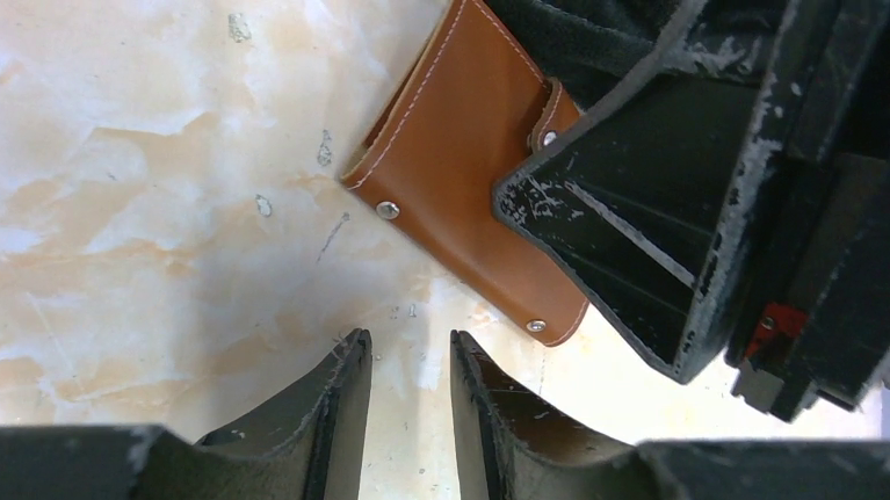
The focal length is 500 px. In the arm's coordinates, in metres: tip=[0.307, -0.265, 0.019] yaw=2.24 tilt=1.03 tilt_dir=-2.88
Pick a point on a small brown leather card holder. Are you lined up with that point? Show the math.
Small brown leather card holder: pixel (475, 113)
Going straight down, the gripper lands at: (385, 340)
Offset right in the image ≈ 0.022 m
Offset up in the image ≈ 0.073 m
Image right, in the arm's axes = (cos(yaw), sin(yaw)) = (cos(2.24), sin(2.24)) = (-0.620, 0.784)
Image up, in the arm's axes = (-sin(yaw), cos(yaw)) = (-0.784, -0.620)
Move = offset right × image right + offset up × image up = 0.022 × (-0.620, 0.784) + 0.073 × (-0.784, -0.620) = (-0.071, -0.028) m
Target = tip + move = (0.307, -0.265) + (-0.071, -0.028) = (0.236, -0.293) m
Distance to move = √((-0.071)² + (-0.028)²) = 0.076 m
Lined up (within 0.02 m)? 0.076 ≥ 0.02, so no
